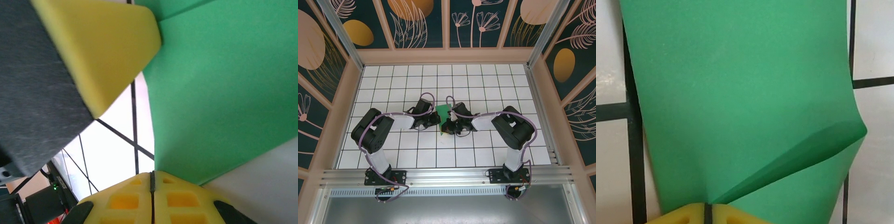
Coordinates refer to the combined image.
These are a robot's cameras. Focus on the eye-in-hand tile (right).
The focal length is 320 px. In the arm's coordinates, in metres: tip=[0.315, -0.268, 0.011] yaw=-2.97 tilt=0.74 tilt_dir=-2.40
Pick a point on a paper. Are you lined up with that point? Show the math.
Paper: at (729, 45)
Where the gripper would land if it went straight down: (702, 216)
Error right in the image ≈ 0.009 m
Error up in the image ≈ 0.051 m
Image right, in the arm's axes = (cos(yaw), sin(yaw)) = (cos(-2.97), sin(-2.97)) = (-0.985, -0.171)
Image up, in the arm's axes = (-sin(yaw), cos(yaw)) = (0.171, -0.985)
Move = error right · image right + error up · image up = 0.009 · (-0.985, -0.171) + 0.051 · (0.171, -0.985) = (0.000, -0.052) m
Target = tip + move = (0.315, -0.268) + (0.000, -0.052) = (0.315, -0.320) m
Distance to move = √(0.000² + (-0.052)²) = 0.052 m
Lined up (within 0.02 m)? 0.052 ≥ 0.02, so no
